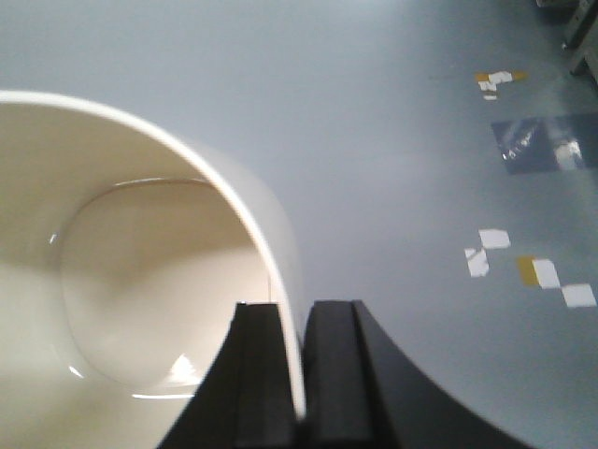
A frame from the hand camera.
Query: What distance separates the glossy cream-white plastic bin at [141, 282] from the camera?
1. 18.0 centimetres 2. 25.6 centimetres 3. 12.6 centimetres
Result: 1
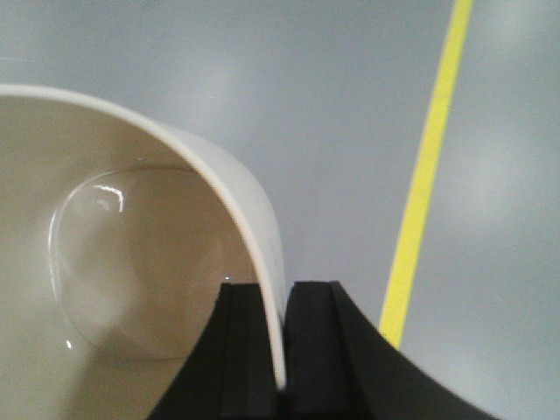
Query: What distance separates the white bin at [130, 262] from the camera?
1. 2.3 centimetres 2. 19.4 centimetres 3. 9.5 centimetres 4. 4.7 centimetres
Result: 2
